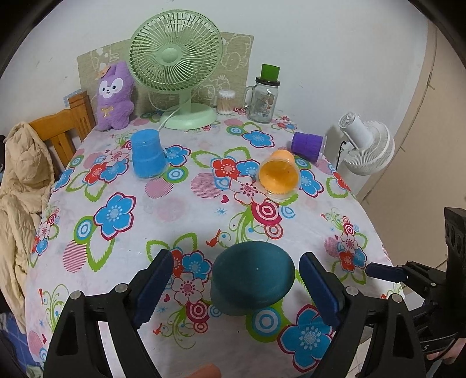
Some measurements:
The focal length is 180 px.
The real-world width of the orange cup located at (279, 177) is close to 75 millimetres.
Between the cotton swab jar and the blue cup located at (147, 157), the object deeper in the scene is the cotton swab jar.
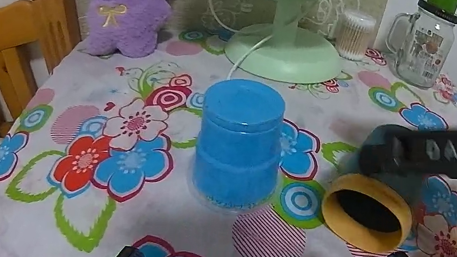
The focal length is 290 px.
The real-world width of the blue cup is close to 57 millimetres.
